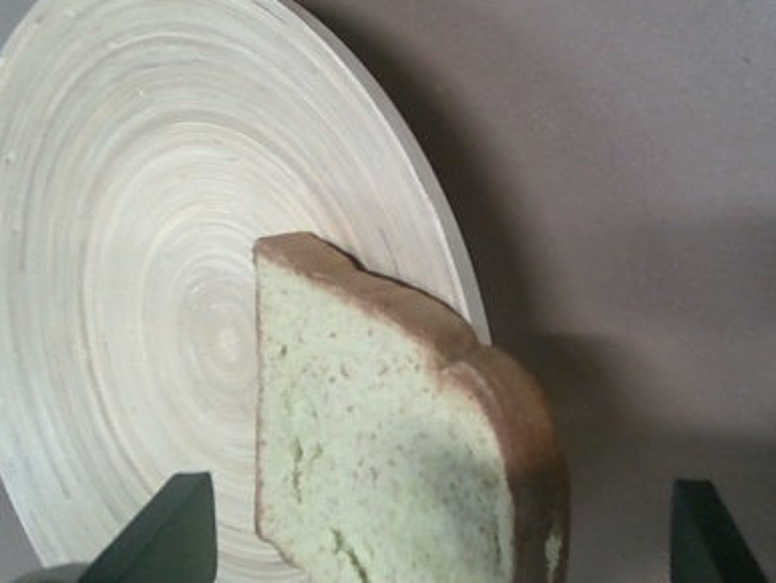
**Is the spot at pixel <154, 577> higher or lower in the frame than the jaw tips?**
lower

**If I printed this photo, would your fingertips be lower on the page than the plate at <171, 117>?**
yes

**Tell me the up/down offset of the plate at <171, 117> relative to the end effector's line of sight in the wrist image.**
up by 3.2in

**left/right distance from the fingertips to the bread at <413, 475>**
left by 0.5in

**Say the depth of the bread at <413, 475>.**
8.3in

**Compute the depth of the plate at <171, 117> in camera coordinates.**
12.2in

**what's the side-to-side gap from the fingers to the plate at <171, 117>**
left by 4.7in

